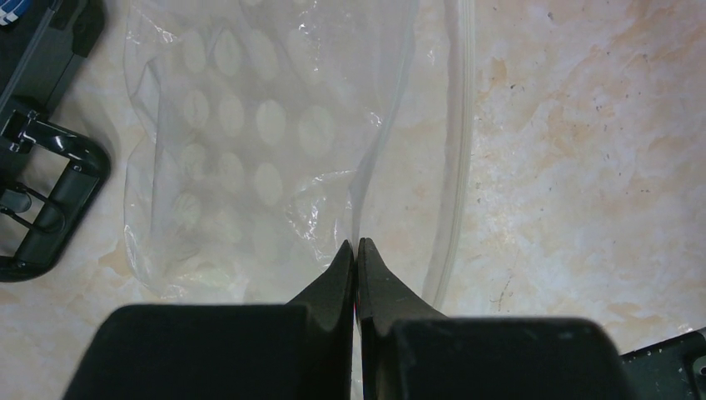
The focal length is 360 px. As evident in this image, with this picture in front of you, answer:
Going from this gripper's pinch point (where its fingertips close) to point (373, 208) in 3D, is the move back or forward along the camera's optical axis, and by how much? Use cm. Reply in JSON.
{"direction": "forward", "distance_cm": 15.2}

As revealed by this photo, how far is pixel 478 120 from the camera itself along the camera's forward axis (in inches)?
11.45

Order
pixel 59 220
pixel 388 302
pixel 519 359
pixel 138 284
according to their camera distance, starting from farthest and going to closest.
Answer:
pixel 138 284 > pixel 59 220 > pixel 388 302 > pixel 519 359

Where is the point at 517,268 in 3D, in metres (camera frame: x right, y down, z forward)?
(0.138, 0.060, 0.311)

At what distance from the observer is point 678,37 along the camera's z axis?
282mm

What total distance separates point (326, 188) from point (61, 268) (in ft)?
0.789

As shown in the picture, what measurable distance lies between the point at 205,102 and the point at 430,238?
21.4cm

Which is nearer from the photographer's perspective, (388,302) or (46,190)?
(388,302)

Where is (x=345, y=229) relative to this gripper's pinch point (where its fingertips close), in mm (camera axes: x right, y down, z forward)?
(-11, 6, 161)

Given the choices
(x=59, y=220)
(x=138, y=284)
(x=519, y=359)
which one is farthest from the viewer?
(x=138, y=284)

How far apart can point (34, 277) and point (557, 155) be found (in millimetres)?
443

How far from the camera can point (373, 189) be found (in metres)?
0.299

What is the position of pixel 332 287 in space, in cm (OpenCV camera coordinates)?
(-0.7, 2.3, 9.2)

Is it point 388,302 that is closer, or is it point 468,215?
point 388,302

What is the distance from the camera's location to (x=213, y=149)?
289 mm

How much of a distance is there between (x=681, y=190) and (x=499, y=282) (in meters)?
0.171

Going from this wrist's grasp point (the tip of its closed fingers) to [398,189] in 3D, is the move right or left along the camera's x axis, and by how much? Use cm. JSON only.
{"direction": "right", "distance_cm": 3.3}

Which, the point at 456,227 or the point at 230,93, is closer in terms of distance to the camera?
the point at 230,93

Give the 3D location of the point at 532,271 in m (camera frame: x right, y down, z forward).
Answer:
(0.151, 0.062, 0.312)

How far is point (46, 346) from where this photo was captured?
0.319 metres

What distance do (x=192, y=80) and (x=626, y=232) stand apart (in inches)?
15.05

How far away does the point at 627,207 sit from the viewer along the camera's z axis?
30.3 centimetres

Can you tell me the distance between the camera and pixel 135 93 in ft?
0.933

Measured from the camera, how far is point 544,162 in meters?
0.296

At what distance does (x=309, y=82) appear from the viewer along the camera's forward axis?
0.287 metres

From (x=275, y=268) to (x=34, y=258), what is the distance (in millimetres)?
189

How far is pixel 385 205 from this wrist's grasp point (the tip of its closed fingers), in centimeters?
15.4
